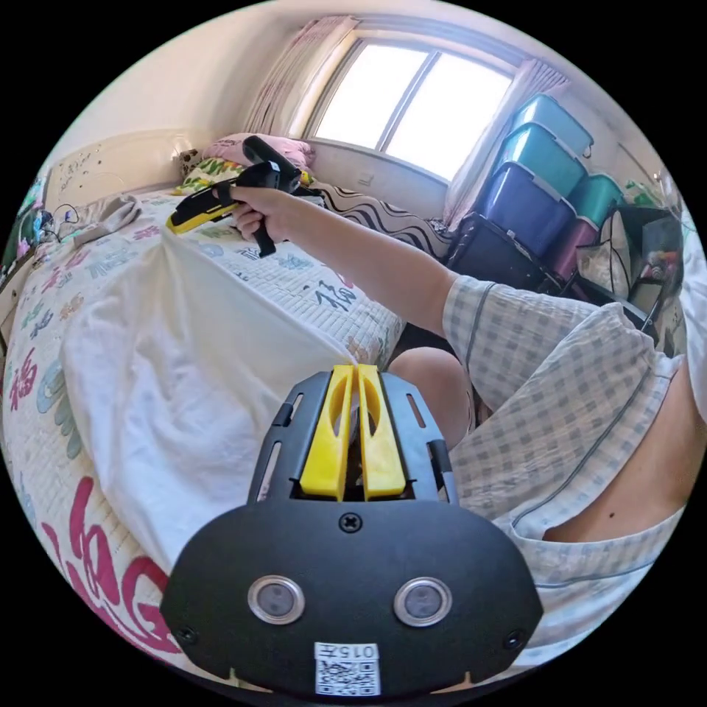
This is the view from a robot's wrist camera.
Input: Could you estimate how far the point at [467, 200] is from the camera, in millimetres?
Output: 930 mm from the camera.
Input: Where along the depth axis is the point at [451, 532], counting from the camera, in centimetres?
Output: Roughly 4.0 cm from the viewpoint.
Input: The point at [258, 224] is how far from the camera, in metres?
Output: About 0.227 m.
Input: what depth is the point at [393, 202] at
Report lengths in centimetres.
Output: 125.2 cm or so.
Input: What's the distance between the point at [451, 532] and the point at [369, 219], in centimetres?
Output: I'd say 139.1 cm.
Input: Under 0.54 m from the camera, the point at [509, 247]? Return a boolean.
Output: false
